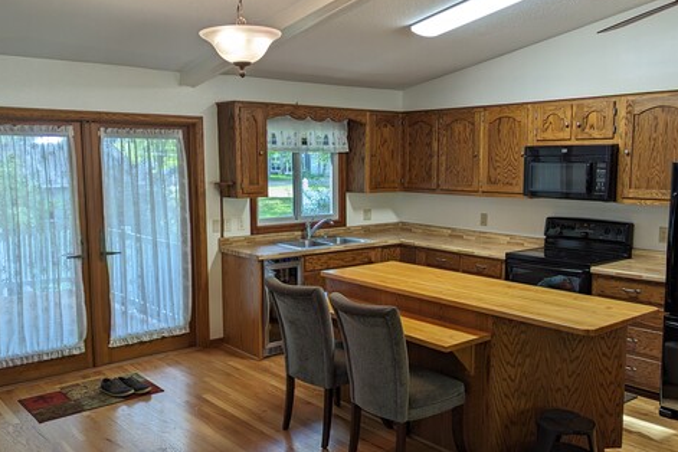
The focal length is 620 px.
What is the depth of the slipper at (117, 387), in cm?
441.4
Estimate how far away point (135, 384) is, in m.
4.520
